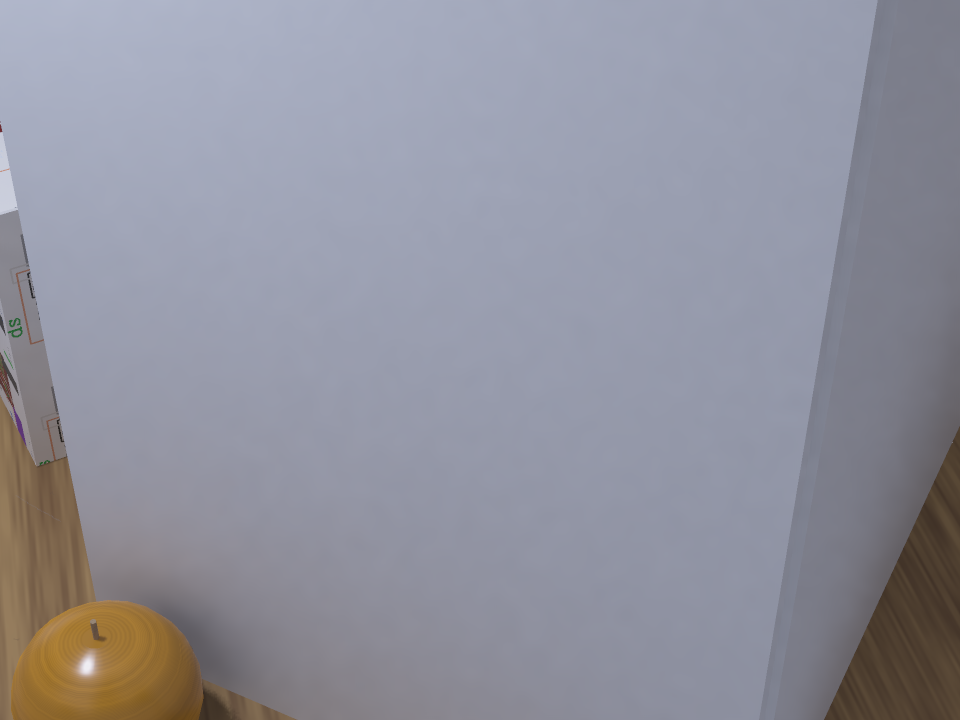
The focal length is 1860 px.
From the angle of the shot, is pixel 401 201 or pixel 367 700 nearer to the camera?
pixel 401 201

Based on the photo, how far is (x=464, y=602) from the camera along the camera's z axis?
711 millimetres

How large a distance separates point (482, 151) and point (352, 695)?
30.5cm

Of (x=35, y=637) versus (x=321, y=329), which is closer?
(x=321, y=329)

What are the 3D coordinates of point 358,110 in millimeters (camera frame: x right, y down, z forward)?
(-38, -78, 583)

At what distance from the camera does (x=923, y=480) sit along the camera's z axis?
0.887m

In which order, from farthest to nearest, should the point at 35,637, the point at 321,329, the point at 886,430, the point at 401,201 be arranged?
the point at 35,637, the point at 886,430, the point at 321,329, the point at 401,201

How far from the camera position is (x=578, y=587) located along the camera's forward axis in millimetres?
674

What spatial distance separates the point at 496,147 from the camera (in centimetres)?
56.6

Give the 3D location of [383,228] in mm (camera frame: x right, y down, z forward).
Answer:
(-32, -43, 609)

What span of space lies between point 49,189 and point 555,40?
9.18 inches

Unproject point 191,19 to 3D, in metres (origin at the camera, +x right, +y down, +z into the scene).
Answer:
(-0.092, -0.109, 0.593)

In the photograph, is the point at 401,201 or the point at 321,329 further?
the point at 321,329

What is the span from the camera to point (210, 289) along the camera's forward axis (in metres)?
0.670

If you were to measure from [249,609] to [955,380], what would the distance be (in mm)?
349

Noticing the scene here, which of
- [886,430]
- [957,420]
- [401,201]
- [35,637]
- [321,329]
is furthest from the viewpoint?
[957,420]

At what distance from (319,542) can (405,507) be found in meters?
0.055

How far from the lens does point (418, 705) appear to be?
768 millimetres

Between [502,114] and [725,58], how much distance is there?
7.8cm

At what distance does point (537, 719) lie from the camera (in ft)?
2.411

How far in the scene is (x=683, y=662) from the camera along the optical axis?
67.2cm

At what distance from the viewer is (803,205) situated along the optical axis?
0.525 m

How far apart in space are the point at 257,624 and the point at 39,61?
0.879 ft
